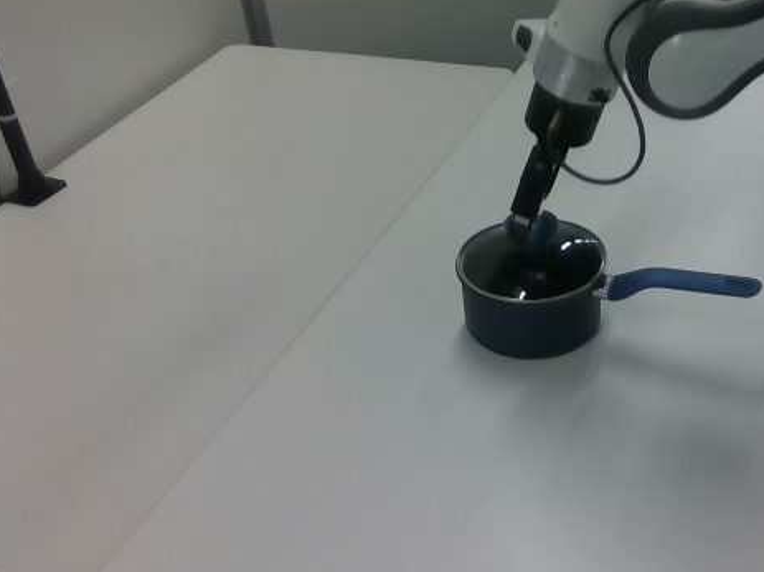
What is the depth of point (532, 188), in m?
1.002
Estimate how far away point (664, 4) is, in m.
0.857
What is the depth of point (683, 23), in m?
0.823
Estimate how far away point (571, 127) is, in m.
0.992
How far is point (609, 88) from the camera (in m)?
0.968
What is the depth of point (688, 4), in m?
0.834
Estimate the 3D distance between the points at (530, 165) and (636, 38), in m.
0.188
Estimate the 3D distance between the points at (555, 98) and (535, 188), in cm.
9.1
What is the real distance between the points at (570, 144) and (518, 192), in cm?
7.0
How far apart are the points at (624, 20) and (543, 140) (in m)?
0.149
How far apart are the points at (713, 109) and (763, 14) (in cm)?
9.2
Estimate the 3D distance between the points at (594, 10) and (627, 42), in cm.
5.2
